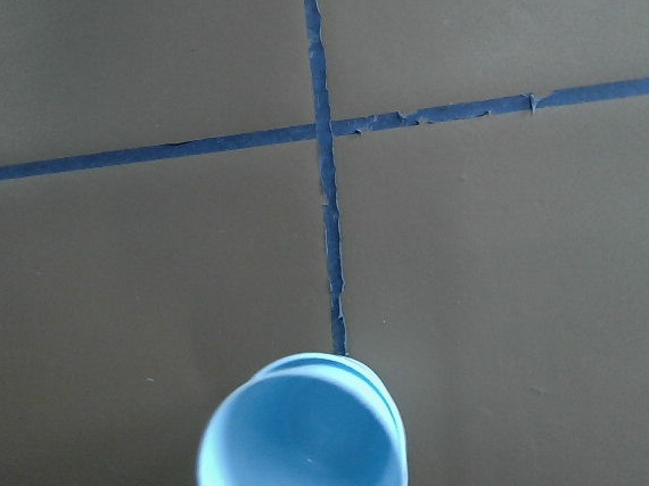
From where the camera sits, does point (x=473, y=437) lie nearer than point (x=76, y=136)? Return a boolean.
True
Determine the distance from point (x=561, y=163) to point (x=31, y=461). Give it in inches. Tell me briefly.
Roughly 14.6 in in a straight line.
How far away does point (x=476, y=157) sit from the point where this was shot? Give it in inches. Tell me briefly.
12.2 in.
How far does point (x=31, y=461) lie from the point of view of this shot? Give it in inches. Tell me briefly.
Somewhere near 13.2 in.
What distance separates point (x=376, y=85) from the camera? Give it in inches. Tell me briefly.
12.8 in or so.
Checking: how far is point (x=183, y=291) from my camera right now? Give it in inches. Tell me briefly.
About 13.0 in from the camera.
What's the distance to point (x=561, y=163) from the camera position? Give it in inches. Tell me briefly.
The camera is 11.8 in from point (x=561, y=163).
How far is it from point (x=76, y=136) over to point (x=376, y=85)? Give it in inches. Tell me briefly.
I'd say 8.0 in.
